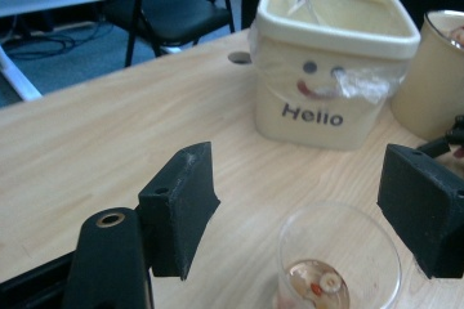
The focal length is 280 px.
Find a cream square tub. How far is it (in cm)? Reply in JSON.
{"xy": [330, 71], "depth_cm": 27.1}
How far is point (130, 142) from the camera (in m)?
0.326
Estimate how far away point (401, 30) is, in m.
0.292
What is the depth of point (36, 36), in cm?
162.3
